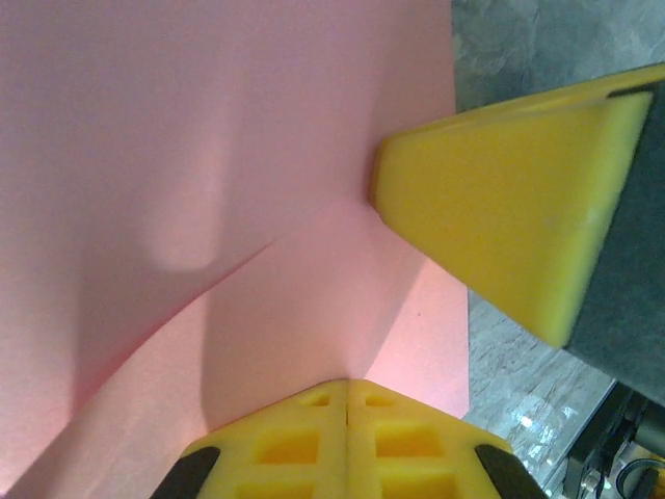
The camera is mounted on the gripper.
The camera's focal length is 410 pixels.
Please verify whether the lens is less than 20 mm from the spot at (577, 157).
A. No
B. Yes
A.
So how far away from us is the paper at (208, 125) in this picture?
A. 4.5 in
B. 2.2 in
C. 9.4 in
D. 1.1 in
B.
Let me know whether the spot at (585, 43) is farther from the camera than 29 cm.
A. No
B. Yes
A.
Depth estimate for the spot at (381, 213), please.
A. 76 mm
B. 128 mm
A.
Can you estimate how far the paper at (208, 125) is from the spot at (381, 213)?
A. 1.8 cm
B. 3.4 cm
B.
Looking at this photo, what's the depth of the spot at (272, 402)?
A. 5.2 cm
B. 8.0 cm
B.
